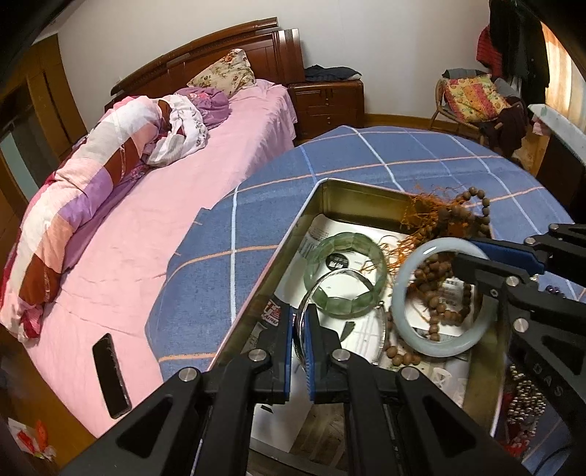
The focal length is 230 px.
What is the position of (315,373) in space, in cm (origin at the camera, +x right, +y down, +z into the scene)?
(0.7, 4.3, 7.2)

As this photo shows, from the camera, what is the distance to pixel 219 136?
796mm

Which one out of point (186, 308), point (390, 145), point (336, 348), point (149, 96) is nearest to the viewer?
point (336, 348)

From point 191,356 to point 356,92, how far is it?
66.08 inches

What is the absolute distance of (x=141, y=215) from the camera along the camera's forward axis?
0.52 metres

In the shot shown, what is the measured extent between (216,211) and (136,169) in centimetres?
74.0

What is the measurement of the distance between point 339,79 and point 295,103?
0.38 m

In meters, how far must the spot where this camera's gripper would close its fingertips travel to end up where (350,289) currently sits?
0.05

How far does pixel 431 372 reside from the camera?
0.11 meters

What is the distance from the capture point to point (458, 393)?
9.6cm

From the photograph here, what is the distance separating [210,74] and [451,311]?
5.888ft

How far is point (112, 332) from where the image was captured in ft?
1.01

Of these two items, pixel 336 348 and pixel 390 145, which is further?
pixel 390 145

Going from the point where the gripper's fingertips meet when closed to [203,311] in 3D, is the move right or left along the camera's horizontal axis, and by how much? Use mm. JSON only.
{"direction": "left", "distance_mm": 71}

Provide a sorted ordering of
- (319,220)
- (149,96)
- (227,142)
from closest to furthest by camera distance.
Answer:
(319,220), (227,142), (149,96)

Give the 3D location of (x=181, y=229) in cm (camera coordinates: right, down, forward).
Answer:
(-25.2, -5.1, 45.3)

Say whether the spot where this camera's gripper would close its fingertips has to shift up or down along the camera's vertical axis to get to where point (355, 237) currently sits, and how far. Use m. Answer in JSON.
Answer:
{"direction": "up", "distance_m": 0.047}

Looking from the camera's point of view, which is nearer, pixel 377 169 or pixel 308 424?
pixel 308 424

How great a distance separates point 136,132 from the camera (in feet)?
1.93

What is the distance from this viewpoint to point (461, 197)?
131 millimetres

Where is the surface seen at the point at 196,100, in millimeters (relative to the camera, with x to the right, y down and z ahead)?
(-468, -723, 819)

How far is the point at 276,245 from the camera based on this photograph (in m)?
0.19

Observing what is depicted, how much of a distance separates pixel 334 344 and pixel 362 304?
5.7cm

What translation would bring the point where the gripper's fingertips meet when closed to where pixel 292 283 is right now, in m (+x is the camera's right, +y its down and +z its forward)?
(-0.002, -0.013, 0.030)

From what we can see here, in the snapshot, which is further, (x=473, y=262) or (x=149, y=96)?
(x=149, y=96)

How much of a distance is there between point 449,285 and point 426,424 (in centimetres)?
13.7

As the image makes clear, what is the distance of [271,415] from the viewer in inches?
4.25
